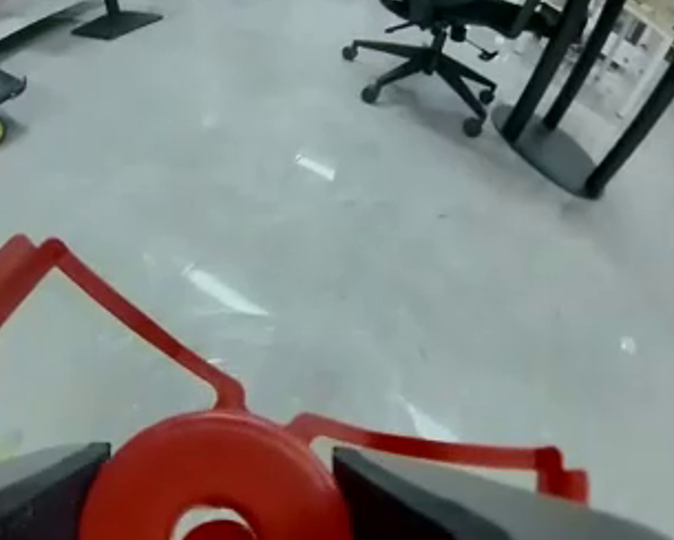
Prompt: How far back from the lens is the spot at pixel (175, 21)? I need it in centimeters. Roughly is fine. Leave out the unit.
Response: 151

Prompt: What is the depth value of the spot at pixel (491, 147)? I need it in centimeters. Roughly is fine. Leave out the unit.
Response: 127

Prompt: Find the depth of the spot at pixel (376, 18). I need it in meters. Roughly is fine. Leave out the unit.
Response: 1.99

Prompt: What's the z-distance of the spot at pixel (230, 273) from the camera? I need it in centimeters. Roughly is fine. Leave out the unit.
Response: 69

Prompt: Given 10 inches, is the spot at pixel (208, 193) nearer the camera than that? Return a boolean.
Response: False

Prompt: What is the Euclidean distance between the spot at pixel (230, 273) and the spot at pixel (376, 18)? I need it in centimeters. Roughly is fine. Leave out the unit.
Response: 215

